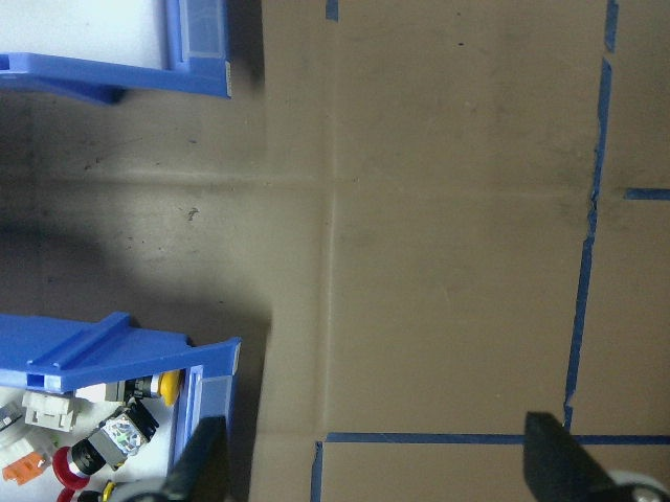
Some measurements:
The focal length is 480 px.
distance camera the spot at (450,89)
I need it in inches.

16.4 inches.

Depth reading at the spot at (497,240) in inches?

17.2 inches.

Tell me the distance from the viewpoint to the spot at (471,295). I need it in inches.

17.5 inches.

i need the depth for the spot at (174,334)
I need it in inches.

17.2 inches.

